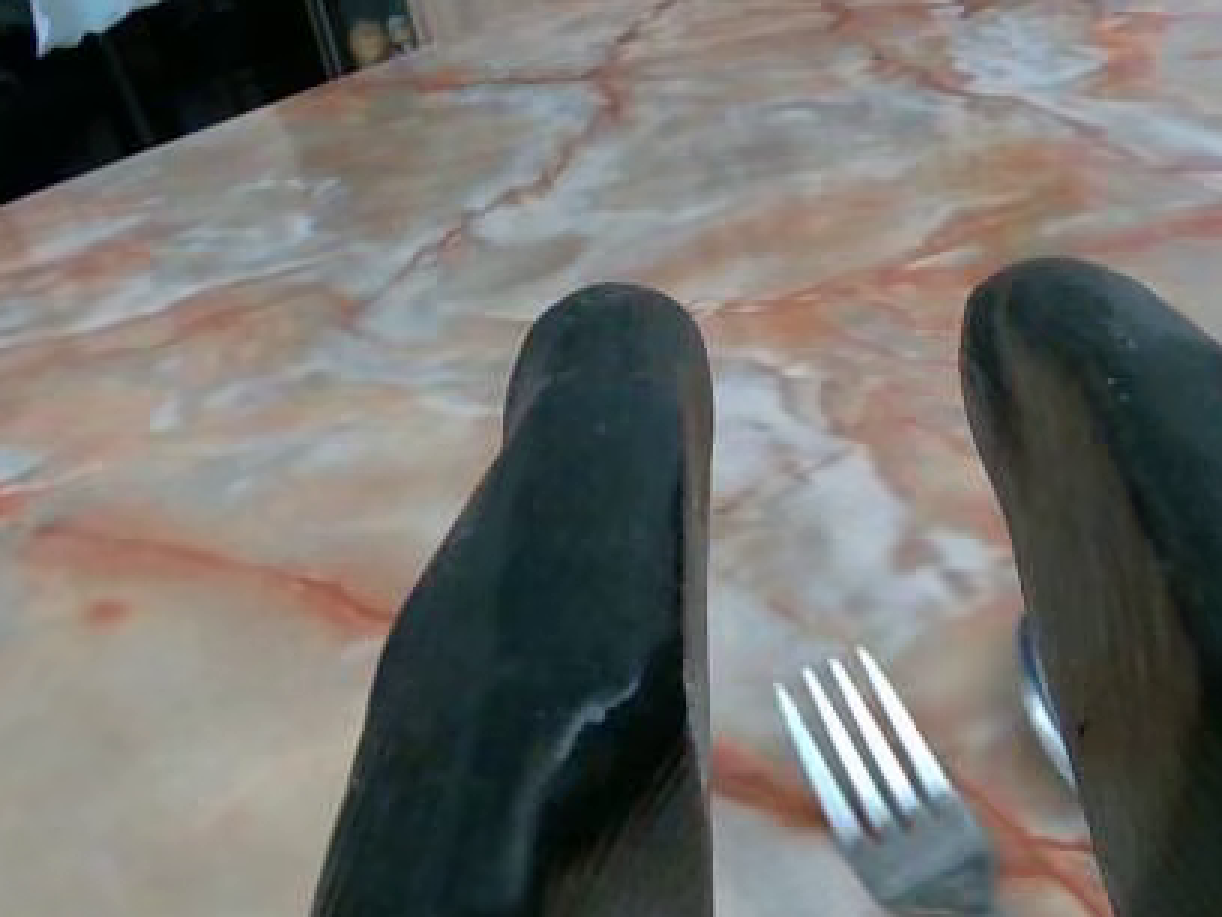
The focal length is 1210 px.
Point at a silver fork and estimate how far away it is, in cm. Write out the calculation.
Pixel: (897, 795)
Edge pixels: (867, 890), (976, 821)
Apparent size = √((976 − 867)² + (890 − 821)²) = 129 px
Physical size ≈ 2.3 cm
Depth = focal length × physical size / apparent size = 1210 × 2.3 / 129 = 21.6 cm
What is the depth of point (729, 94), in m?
0.641
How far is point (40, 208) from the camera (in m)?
0.654
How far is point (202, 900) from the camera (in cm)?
22.2
